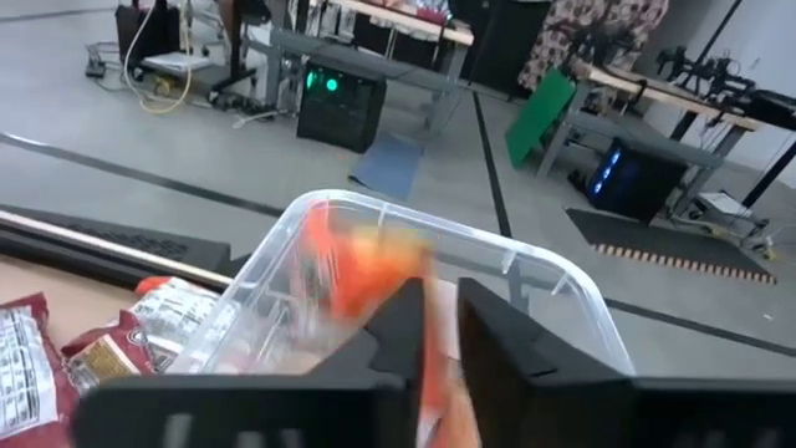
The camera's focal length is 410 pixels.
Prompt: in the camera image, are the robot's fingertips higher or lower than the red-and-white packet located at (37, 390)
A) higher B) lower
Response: A

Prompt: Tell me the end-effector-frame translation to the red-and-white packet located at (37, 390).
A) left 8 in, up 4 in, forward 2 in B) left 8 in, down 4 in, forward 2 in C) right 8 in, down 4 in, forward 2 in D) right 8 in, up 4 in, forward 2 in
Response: B

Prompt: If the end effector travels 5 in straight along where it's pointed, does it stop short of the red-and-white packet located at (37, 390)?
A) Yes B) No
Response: B

